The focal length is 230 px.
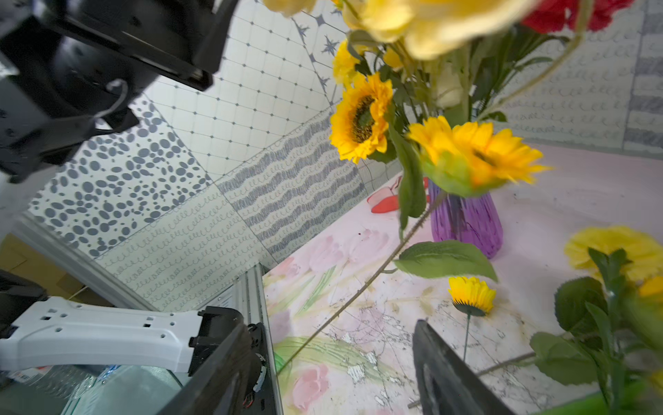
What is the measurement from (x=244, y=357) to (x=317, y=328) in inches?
15.30

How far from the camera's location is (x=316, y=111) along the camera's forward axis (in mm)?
609

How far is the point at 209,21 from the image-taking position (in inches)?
7.18

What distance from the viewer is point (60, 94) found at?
0.654 ft

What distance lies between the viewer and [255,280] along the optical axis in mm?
641

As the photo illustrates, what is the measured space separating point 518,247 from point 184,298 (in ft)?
2.58

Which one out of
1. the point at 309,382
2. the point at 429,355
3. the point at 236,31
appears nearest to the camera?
the point at 429,355

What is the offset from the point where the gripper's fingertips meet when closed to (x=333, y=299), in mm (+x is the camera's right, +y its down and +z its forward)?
(10, 133, 378)

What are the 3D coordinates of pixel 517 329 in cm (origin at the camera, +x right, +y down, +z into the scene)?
(24.5, 15.2, 30.0)

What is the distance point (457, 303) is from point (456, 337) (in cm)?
4.6

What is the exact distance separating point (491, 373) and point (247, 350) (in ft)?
1.07

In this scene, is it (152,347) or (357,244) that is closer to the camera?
(152,347)

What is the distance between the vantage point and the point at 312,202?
692 millimetres

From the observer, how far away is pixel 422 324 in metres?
0.09

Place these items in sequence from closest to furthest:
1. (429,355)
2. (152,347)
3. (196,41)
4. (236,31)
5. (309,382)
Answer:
(429,355) < (196,41) < (152,347) < (309,382) < (236,31)

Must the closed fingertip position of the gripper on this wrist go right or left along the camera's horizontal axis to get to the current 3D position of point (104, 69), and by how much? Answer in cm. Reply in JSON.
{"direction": "left", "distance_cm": 17.2}

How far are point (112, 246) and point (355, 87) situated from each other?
651 millimetres

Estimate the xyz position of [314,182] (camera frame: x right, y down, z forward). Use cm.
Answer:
(-4.1, -5.5, 67.2)

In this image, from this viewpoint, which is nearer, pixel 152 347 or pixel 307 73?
pixel 152 347

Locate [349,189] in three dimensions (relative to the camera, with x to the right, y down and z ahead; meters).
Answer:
(0.065, -0.039, 0.723)

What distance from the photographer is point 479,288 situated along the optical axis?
307 mm

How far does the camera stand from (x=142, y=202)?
539 mm

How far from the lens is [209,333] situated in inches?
13.90

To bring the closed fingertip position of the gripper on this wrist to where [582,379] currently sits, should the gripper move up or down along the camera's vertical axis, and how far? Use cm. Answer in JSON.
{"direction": "down", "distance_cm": 11.9}

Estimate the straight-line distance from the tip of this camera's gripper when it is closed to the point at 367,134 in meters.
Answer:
0.19

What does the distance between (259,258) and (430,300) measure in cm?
48.8
